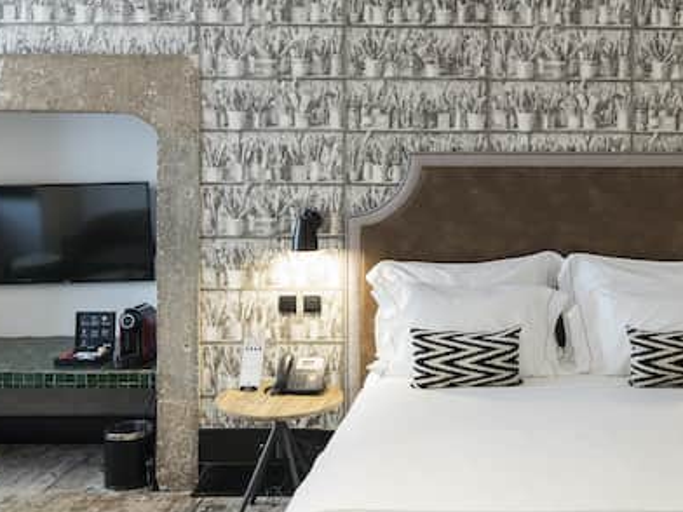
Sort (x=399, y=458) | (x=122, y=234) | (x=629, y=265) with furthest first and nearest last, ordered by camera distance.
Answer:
(x=122, y=234) > (x=629, y=265) > (x=399, y=458)

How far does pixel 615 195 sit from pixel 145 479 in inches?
101

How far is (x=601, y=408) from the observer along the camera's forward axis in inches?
145

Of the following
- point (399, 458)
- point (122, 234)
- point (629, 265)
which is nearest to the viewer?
point (399, 458)

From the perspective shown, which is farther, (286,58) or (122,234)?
(122,234)

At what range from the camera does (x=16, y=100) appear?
17.0 ft

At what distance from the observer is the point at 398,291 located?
467 centimetres

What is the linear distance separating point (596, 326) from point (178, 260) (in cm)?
195

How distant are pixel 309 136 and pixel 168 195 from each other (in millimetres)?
701

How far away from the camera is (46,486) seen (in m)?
5.33

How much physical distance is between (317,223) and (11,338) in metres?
2.11

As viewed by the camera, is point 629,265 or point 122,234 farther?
point 122,234

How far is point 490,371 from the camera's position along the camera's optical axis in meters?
4.16

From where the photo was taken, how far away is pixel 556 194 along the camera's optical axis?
4802 millimetres

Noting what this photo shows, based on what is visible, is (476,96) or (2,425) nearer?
(476,96)

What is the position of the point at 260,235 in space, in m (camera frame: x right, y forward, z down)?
(-0.36, 5.08, -0.09)

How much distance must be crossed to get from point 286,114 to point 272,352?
1.10 meters

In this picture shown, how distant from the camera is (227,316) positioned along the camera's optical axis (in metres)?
5.11

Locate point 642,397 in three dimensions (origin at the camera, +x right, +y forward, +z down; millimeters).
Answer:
(1125, 3888, 533)

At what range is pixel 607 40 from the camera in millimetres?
4823

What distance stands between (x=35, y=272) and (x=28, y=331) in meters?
0.35

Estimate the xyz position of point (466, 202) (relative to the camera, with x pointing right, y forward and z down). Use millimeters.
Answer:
(572, 4859, -243)

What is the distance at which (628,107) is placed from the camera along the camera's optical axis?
4810mm
